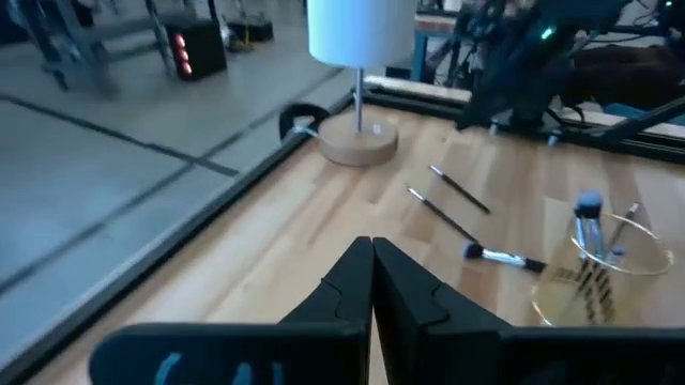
Out of the spot at pixel <108, 148> and the spot at pixel <246, 91>, the one further from the camera is the spot at pixel <246, 91>.
Out of the spot at pixel <638, 201> and the spot at pixel <212, 20>, the one further from the camera is the spot at pixel <212, 20>.
Out of the spot at pixel <246, 226> and the spot at pixel <400, 324>, the one further from the camera is the spot at pixel <246, 226>.
In this image, the depth of the spot at pixel <70, 262> is roughly 1.53 m.
